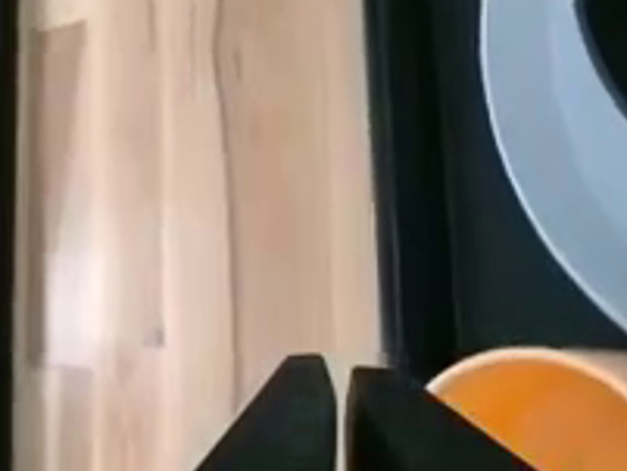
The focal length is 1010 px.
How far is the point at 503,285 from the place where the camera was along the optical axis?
373mm

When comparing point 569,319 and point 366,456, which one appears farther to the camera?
point 569,319

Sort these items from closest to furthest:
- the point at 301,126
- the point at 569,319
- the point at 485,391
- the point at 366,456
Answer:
the point at 366,456, the point at 485,391, the point at 569,319, the point at 301,126

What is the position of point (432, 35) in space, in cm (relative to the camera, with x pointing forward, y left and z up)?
(39.5, -4.5, 7.7)

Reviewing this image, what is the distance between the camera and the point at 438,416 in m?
0.09

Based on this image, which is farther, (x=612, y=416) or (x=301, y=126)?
(x=301, y=126)

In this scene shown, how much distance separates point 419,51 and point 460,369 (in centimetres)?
15.2

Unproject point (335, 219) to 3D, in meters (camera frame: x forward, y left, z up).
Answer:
(0.415, -0.008, 0.007)

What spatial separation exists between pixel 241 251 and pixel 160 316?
5.2 centimetres

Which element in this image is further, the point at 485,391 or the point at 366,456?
the point at 485,391

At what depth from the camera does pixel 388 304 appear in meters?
0.38

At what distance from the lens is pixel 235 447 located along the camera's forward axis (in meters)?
0.08

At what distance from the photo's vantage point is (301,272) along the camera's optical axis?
0.42 metres

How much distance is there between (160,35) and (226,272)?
119mm

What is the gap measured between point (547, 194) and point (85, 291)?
0.23 meters

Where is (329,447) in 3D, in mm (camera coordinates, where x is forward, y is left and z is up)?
(83, -1, -17)

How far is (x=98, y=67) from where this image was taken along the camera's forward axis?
19.29 inches

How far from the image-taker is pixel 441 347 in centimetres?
37.8

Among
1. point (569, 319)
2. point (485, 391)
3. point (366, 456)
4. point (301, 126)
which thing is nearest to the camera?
point (366, 456)

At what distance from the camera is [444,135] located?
390mm

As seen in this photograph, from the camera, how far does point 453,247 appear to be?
15.13 inches

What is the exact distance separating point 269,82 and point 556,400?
0.20m

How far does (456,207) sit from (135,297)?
0.16m
